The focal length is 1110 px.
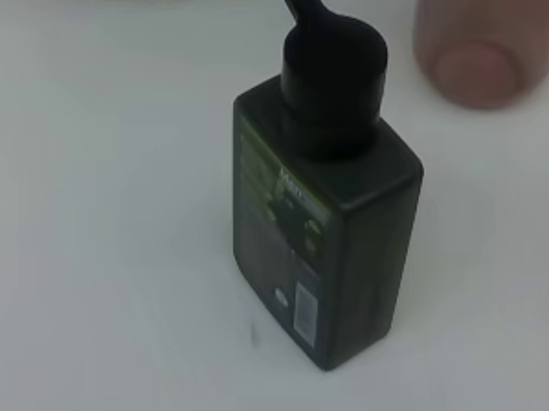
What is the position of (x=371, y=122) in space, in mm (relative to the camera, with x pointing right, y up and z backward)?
(30, 25, -339)

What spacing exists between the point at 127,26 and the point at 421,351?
211 millimetres

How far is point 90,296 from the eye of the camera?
432mm

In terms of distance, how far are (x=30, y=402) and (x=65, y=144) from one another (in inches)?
4.79

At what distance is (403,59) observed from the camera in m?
0.514

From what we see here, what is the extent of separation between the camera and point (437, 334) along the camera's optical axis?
1.404 ft

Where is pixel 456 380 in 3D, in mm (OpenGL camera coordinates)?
(67, -64, -416)

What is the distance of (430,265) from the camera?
44.7cm

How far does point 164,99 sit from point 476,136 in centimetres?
13.9

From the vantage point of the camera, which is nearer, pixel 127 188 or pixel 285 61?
pixel 285 61

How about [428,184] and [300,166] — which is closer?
[300,166]

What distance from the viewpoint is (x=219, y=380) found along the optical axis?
412 millimetres

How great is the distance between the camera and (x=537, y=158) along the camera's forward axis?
0.482 meters

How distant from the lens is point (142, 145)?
0.478 metres

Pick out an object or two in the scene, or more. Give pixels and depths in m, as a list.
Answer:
- black pump bottle (325, 222): 0.344 m

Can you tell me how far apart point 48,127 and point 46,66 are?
0.121ft

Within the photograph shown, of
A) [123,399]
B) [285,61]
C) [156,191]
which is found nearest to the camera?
[285,61]

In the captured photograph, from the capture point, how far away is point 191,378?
41.2cm
